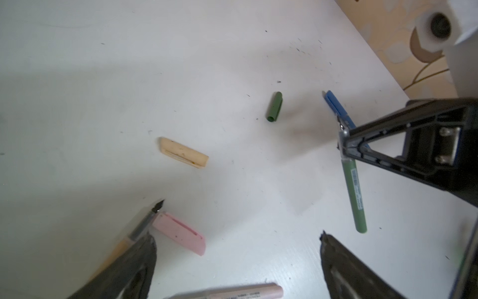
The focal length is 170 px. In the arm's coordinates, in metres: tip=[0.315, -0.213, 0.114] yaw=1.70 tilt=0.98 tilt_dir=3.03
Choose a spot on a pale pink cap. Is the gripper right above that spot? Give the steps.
Pale pink cap: pixel (181, 234)
Going straight down, the gripper lands at: (206, 243)
Error right in the image ≈ -0.027 m
Error up in the image ≈ 0.009 m
Image right, in the arm's axes = (cos(yaw), sin(yaw)) = (cos(1.70), sin(1.70)) = (-0.129, 0.992)
Image up, in the arm's axes = (-sin(yaw), cos(yaw)) = (-0.992, -0.129)
Move = error right × image right + error up × image up = -0.027 × (-0.129, 0.992) + 0.009 × (-0.992, -0.129) = (-0.005, -0.028) m
Goal = tip + move = (0.315, -0.213) + (-0.005, -0.028) = (0.310, -0.241) m
Distance to move = √((-0.005)² + (-0.028)²) = 0.028 m
Lined up (within 0.02 m)? 0.028 ≥ 0.02, so no
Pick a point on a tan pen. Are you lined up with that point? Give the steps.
Tan pen: pixel (144, 220)
Going straight down, the gripper lands at: (206, 243)
Error right in the image ≈ -0.063 m
Error up in the image ≈ 0.020 m
Image right, in the arm's axes = (cos(yaw), sin(yaw)) = (cos(1.70), sin(1.70)) = (-0.129, 0.992)
Image up, in the arm's axes = (-sin(yaw), cos(yaw)) = (-0.992, -0.129)
Move = error right × image right + error up × image up = -0.063 × (-0.129, 0.992) + 0.020 × (-0.992, -0.129) = (-0.012, -0.065) m
Goal = tip + move = (0.315, -0.213) + (-0.012, -0.065) = (0.303, -0.278) m
Distance to move = √((-0.012)² + (-0.065)²) = 0.066 m
Lined up (within 0.02 m)? 0.066 ≥ 0.02, so no
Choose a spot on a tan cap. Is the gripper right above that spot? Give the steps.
Tan cap: pixel (183, 152)
Going straight down, the gripper lands at: (206, 243)
Error right in the image ≈ -0.036 m
Error up in the image ≈ 0.089 m
Image right, in the arm's axes = (cos(yaw), sin(yaw)) = (cos(1.70), sin(1.70)) = (-0.129, 0.992)
Image up, in the arm's axes = (-sin(yaw), cos(yaw)) = (-0.992, -0.129)
Move = error right × image right + error up × image up = -0.036 × (-0.129, 0.992) + 0.089 × (-0.992, -0.129) = (-0.084, -0.047) m
Goal = tip + move = (0.315, -0.213) + (-0.084, -0.047) = (0.231, -0.260) m
Distance to move = √((-0.084)² + (-0.047)²) = 0.096 m
Lined up (within 0.02 m)? 0.096 ≥ 0.02, so no
